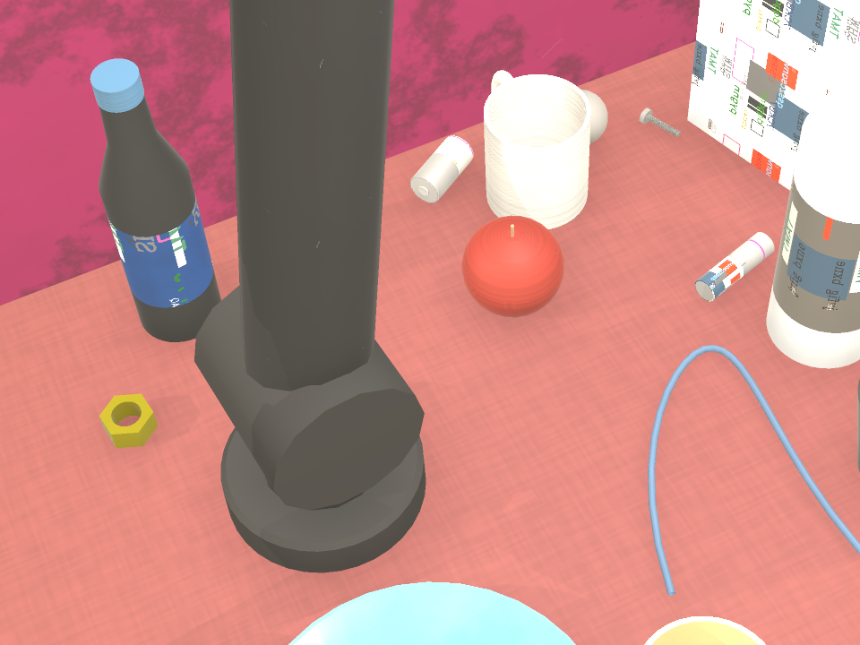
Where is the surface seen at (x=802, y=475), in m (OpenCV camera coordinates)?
(0.243, 0.100, 1.036)

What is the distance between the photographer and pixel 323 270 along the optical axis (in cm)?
83.1

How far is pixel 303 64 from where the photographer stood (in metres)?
0.729

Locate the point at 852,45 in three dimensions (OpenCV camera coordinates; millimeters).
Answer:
(280, -184, 1051)

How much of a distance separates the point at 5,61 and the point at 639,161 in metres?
0.490

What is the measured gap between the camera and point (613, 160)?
1.221 meters

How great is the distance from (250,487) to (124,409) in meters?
0.129

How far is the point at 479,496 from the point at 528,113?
310 mm

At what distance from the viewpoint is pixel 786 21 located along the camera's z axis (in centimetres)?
108.8

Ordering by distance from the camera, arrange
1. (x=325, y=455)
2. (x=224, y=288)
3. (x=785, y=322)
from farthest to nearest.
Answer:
(x=224, y=288) > (x=785, y=322) > (x=325, y=455)

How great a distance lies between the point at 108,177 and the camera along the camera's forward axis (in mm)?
1020

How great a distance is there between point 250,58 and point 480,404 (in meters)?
0.408

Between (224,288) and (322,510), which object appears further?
(224,288)

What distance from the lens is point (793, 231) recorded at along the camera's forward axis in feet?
3.336

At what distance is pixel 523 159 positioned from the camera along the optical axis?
112.4 centimetres

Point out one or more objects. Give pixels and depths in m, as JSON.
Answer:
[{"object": "battery", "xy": [442, 169], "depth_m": 1.191}, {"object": "bolt", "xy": [649, 116], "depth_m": 1.237}]

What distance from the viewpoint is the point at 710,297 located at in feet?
3.690

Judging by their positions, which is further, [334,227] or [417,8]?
[417,8]
